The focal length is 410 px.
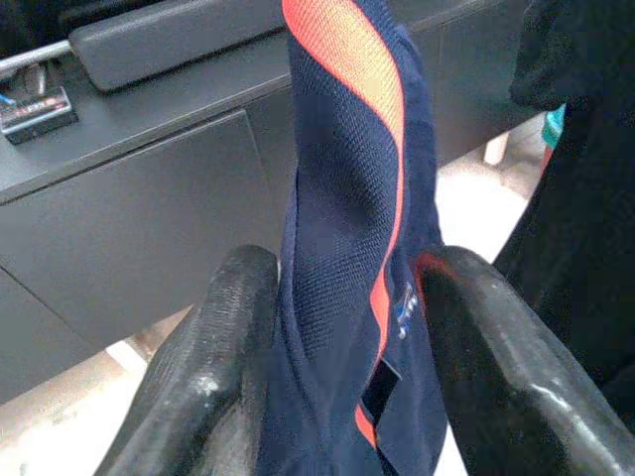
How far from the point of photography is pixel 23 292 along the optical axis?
1.788 ft

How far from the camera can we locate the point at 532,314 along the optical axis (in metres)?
0.069

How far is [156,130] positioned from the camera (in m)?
0.511

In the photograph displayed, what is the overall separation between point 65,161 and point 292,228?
50.8 cm

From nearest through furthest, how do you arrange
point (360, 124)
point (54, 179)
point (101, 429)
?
point (360, 124) < point (54, 179) < point (101, 429)

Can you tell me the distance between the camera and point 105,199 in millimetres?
521

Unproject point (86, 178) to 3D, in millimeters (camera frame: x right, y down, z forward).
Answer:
(-295, -73, 495)

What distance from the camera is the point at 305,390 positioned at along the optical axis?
8.6 cm

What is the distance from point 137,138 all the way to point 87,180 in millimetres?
81

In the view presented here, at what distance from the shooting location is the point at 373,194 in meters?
0.078

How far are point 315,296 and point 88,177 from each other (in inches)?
20.12

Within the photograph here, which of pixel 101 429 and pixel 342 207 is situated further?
pixel 101 429

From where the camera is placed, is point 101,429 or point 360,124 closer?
point 360,124

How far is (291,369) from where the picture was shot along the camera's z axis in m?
0.085

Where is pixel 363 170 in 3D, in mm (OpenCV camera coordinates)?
(8, -13, 76)

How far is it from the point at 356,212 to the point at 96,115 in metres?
0.601

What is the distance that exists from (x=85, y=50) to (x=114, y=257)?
0.301m

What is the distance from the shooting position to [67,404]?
0.843 meters

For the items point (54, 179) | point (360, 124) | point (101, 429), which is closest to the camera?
point (360, 124)

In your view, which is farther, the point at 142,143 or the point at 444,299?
the point at 142,143

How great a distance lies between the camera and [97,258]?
0.566 meters

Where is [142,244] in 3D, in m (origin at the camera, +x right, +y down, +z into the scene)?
(-0.265, 0.010, 0.585)

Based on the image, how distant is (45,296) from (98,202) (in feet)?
0.560
